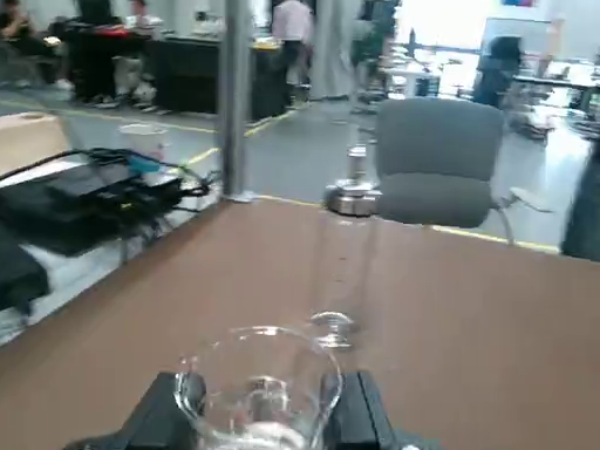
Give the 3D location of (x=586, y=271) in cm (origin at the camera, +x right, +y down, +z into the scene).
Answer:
(44.3, 7.2, 69.8)

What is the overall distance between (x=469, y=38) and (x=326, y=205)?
5.94 metres

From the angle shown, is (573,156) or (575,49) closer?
(573,156)

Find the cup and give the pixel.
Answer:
(258, 400)

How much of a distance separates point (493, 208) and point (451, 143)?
26.7 cm

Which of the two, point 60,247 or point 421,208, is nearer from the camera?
point 60,247

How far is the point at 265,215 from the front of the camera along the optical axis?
0.80 meters

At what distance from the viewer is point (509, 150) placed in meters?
4.86

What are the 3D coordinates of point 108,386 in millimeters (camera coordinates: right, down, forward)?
(-172, 145, 397)

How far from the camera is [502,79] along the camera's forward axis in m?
5.24

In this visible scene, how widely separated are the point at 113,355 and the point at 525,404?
0.40 metres

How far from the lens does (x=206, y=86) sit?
543.4cm

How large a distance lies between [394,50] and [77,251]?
560.7 centimetres

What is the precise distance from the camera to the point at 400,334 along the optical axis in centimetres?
50.8

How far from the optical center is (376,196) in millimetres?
435

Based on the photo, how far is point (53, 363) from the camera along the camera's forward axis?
41.6 centimetres

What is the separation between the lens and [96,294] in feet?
1.74

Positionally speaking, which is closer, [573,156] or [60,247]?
[60,247]
